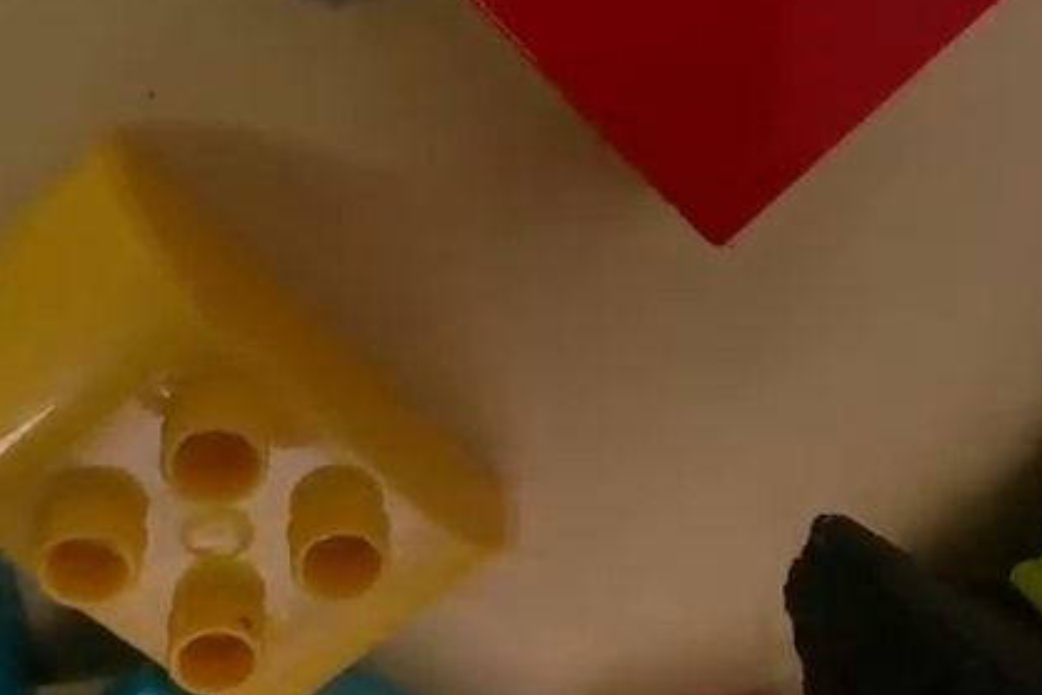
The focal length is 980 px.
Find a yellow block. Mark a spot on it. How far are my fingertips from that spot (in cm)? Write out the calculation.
Where the fingertips would meet: pixel (383, 568), depth: about 9.5 cm
Yellow block: pixel (138, 418), depth: about 8.9 cm
Forward = object depth - fingertip depth = 8.9 - 9.5 = -0.6 cm
Right of the fingertips: about -2.2 cm
Down from the fingertips: about -1.6 cm
Straight-line distance = sqrt(forward^2 + right^2 + down^2) = sqrt((-0.6)^2 + (-2.2)^2 + (-1.6)^2) = 2.8 cm
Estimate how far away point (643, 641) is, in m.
0.135
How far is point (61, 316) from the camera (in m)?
0.089
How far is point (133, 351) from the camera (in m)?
0.088
